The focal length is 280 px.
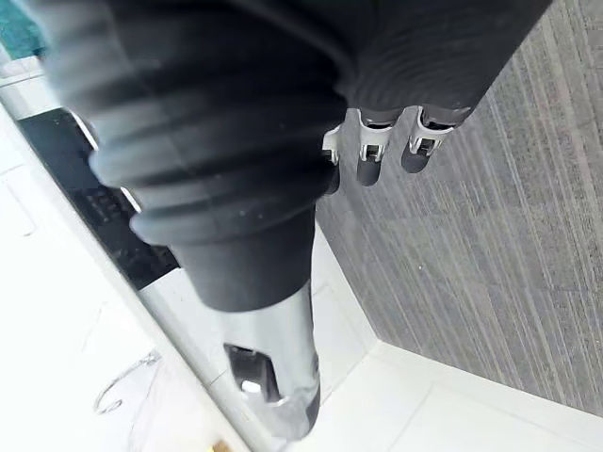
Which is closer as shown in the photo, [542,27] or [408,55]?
[408,55]

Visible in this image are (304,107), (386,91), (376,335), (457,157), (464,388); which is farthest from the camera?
(376,335)

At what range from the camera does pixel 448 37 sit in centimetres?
6.4

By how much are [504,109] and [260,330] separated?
2.216ft

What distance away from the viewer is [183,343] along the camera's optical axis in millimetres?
1025

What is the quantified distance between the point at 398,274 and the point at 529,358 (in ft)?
1.428

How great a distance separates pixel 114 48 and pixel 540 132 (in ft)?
2.274

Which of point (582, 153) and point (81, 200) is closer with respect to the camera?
point (582, 153)

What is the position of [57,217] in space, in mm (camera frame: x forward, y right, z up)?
(867, -721, 63)

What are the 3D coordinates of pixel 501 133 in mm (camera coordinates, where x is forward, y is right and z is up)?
(564, 412, 207)

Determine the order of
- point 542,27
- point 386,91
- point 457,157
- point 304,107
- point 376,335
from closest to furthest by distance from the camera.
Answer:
point 304,107 → point 386,91 → point 542,27 → point 457,157 → point 376,335

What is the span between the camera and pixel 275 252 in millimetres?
60

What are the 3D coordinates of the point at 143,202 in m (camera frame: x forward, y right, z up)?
(0.058, -0.030, 0.007)

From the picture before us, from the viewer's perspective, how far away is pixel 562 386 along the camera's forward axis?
794mm

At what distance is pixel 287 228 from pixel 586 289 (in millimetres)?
853

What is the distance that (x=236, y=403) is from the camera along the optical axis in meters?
1.117

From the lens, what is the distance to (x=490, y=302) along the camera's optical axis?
820mm

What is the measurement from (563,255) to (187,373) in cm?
113.9

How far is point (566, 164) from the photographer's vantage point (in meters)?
0.517

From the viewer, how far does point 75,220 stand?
34.73 inches

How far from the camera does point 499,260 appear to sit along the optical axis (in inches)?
28.70

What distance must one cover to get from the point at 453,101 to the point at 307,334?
8.4 centimetres

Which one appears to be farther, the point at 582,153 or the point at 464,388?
the point at 464,388
